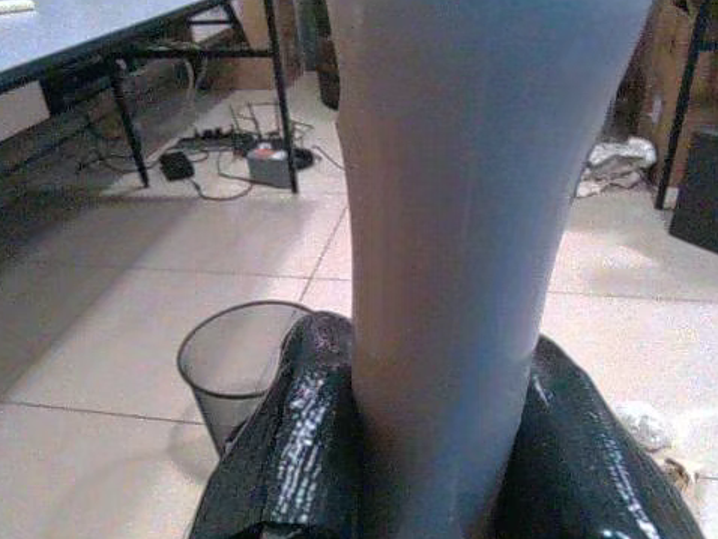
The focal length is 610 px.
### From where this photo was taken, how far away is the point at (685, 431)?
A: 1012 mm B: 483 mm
A

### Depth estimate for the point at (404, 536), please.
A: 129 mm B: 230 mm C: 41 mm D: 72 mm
D

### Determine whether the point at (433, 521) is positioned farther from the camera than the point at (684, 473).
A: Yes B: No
B

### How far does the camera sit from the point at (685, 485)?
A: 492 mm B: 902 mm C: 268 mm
B

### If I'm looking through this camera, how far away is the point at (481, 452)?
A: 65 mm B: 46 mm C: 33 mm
A

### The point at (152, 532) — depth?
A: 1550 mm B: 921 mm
B

